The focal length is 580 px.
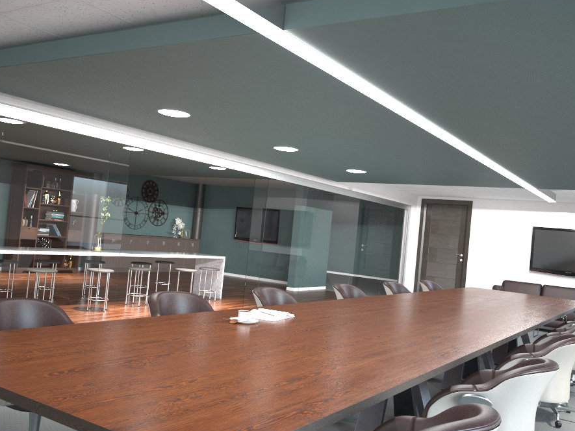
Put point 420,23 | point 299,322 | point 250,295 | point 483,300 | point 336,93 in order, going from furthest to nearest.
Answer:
point 250,295 → point 483,300 → point 336,93 → point 299,322 → point 420,23

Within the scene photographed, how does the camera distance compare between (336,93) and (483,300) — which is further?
(483,300)

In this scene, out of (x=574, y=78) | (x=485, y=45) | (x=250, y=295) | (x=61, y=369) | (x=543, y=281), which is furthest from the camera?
(x=543, y=281)

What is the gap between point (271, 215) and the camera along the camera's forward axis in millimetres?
7638

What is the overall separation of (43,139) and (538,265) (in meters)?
8.62

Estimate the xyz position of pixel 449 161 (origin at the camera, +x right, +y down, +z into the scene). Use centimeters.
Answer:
(159, -53, 563)

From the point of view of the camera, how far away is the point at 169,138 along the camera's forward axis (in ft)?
19.4

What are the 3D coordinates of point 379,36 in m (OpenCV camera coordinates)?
(0.39, -0.75, 2.40)

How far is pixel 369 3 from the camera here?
7.33 feet

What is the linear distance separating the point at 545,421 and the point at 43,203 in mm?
4294

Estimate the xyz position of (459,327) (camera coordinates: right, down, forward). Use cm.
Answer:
(104, 68, 346)

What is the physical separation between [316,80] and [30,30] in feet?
5.45

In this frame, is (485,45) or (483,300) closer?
(485,45)

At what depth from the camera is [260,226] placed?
747 centimetres

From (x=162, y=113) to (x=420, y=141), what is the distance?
82.1 inches

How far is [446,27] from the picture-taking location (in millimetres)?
2237

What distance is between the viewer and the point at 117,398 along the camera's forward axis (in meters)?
1.50

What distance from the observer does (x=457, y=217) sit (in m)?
11.3

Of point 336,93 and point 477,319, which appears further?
point 477,319

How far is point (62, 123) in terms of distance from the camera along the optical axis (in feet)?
16.3

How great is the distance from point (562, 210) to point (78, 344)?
9.92m

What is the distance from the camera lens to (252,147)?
5982mm

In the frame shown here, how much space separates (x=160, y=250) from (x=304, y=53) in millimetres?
11280
